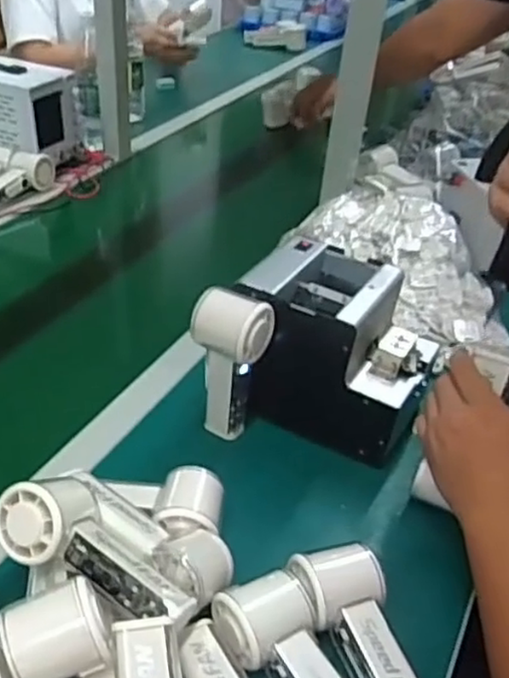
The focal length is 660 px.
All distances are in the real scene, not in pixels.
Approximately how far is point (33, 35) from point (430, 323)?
4.368 ft

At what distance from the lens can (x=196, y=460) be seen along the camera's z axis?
64.2cm

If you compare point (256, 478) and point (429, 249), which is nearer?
point (256, 478)

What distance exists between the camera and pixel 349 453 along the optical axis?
653mm

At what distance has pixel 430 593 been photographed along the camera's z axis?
0.55 meters

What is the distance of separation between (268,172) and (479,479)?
0.92 m

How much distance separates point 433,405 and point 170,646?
30.4 cm

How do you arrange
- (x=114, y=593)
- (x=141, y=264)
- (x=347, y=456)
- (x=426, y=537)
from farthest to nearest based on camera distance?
(x=141, y=264) > (x=347, y=456) > (x=426, y=537) > (x=114, y=593)

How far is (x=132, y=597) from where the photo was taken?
42.4 centimetres

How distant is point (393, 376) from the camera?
2.103 feet

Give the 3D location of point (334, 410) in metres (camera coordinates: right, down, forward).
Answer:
(0.076, 0.073, 0.647)

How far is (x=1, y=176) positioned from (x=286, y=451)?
28.94 inches

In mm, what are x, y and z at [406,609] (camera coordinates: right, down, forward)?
(125, 224, 534)

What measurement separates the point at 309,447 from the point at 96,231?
87.4cm

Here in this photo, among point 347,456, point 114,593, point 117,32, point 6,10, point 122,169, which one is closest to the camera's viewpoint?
point 114,593

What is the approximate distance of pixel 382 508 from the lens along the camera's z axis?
23.79 inches

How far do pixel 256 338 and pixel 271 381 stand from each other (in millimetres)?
100

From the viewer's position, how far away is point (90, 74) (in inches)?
48.74

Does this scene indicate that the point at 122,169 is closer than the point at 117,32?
No

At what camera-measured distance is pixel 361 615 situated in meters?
0.47

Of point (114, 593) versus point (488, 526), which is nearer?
point (114, 593)

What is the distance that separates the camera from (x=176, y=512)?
517mm

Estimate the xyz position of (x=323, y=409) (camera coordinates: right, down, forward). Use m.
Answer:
(0.067, 0.072, 0.655)
